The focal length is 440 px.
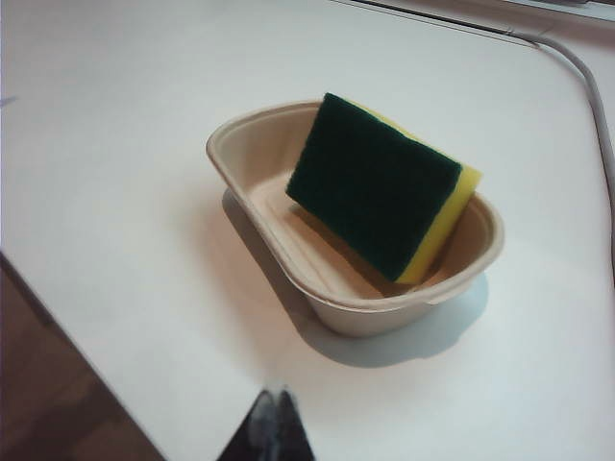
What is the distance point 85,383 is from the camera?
211 millimetres

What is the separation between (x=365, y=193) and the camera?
0.807 feet

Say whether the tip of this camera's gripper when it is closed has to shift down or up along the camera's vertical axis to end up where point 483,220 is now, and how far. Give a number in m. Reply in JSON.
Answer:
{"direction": "up", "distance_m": 0.042}

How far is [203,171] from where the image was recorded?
0.341 m

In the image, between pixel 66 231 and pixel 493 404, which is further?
pixel 66 231

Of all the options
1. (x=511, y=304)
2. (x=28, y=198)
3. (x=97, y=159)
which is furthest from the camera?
(x=97, y=159)

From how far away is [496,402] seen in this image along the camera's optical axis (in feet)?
0.650

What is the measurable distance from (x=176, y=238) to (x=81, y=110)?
22.7 centimetres

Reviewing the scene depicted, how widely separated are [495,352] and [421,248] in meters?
0.062

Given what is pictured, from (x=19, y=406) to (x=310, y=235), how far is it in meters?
0.175

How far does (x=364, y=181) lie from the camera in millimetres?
247

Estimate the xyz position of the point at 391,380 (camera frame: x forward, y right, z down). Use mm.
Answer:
(208, 37, 72)

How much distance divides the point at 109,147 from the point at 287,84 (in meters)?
0.188

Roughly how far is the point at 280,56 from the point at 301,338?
391mm

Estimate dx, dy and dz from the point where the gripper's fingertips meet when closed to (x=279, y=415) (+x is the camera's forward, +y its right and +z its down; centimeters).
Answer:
(10.1, -0.6, 4.7)

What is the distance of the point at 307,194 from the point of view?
10.93 inches

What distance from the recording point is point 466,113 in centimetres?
39.9

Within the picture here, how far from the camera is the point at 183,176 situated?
33.7 centimetres

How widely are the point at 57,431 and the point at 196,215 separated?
15.0 centimetres

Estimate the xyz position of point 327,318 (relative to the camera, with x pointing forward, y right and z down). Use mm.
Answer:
(213, 7, 44)

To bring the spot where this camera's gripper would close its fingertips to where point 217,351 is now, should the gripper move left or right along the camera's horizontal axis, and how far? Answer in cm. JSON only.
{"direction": "left", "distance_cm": 3.9}

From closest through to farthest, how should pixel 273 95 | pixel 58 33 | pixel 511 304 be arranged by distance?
pixel 511 304 → pixel 273 95 → pixel 58 33

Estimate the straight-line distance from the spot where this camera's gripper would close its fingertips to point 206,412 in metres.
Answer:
0.119

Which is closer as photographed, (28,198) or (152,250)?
(152,250)

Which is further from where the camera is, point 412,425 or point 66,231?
point 66,231

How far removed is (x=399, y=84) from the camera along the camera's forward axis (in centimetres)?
45.0

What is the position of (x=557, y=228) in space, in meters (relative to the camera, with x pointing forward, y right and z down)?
(0.282, 0.157, -0.001)
